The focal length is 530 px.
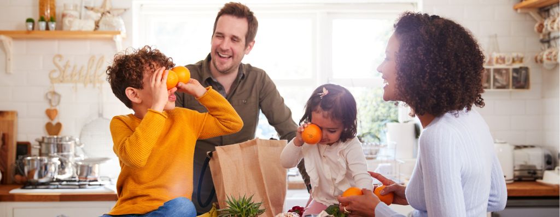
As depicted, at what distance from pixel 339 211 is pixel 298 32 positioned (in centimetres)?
261

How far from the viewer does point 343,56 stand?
13.5ft

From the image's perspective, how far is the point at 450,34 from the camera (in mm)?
1354

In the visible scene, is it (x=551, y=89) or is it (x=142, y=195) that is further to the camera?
(x=551, y=89)

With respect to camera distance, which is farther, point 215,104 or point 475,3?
point 475,3

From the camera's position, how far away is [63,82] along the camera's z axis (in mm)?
3820

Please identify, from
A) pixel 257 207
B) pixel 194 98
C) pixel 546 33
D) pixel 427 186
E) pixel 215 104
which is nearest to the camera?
pixel 427 186

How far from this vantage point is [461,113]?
4.59 feet

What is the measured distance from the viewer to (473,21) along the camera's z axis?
3.80 m

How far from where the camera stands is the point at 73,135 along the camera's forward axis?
3.85 meters

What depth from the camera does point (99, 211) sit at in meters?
3.26

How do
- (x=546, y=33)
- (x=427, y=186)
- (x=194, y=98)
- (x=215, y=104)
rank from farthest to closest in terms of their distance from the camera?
(x=546, y=33)
(x=194, y=98)
(x=215, y=104)
(x=427, y=186)

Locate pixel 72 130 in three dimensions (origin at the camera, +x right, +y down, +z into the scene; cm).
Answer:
(-149, 16, 384)

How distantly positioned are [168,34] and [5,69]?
1170mm

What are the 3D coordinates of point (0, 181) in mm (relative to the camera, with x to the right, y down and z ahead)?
(-1907, 498, 3639)

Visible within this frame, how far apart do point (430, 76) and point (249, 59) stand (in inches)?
109

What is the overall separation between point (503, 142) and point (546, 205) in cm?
46

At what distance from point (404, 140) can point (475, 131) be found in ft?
8.25

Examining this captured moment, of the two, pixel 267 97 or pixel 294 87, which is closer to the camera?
pixel 267 97

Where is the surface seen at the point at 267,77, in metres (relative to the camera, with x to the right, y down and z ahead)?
(-0.06, -0.14, 2.44)

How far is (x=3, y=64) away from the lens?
379 cm

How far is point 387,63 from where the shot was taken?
148cm

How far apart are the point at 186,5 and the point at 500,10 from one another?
2278 millimetres
